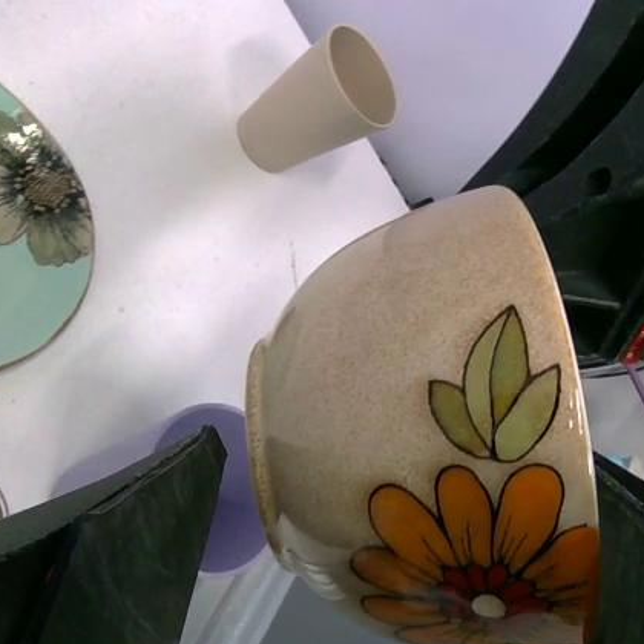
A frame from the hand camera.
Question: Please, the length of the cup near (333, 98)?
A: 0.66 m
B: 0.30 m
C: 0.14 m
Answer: C

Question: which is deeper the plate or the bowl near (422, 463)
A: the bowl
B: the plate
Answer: B

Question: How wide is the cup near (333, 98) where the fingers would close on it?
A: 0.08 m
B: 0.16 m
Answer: A

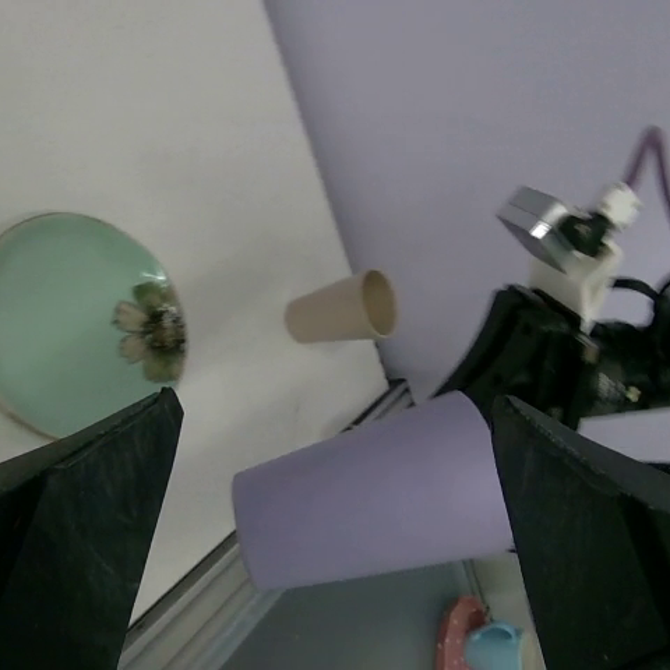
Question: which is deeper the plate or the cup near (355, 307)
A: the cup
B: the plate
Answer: A

